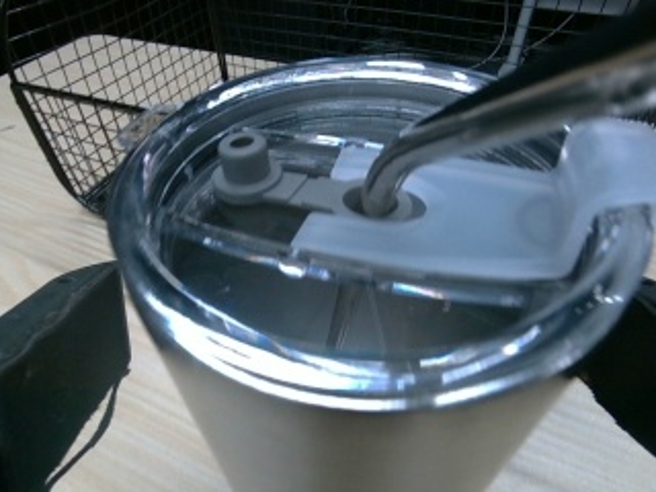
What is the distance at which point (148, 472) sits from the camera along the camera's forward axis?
19.5 cm

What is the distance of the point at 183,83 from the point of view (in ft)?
1.523

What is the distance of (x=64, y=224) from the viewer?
12.29 inches

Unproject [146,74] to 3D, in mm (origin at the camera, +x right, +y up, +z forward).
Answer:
(-201, 190, 482)

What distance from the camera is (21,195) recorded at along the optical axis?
0.337 m

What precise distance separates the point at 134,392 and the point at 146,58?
432mm

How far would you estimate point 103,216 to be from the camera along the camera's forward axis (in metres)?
0.310

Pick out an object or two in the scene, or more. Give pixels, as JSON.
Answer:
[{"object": "small grey stopper", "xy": [242, 162]}, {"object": "bent metal straw", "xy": [525, 97]}]

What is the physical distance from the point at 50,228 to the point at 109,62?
11.47 inches

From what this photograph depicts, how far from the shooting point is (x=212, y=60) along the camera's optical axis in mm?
498

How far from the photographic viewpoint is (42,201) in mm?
331

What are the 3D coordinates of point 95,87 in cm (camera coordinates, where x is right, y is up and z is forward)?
(-25.5, 17.4, 47.3)

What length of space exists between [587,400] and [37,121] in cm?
34.5

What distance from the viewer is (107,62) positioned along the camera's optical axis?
513mm

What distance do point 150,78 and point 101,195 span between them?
0.682ft
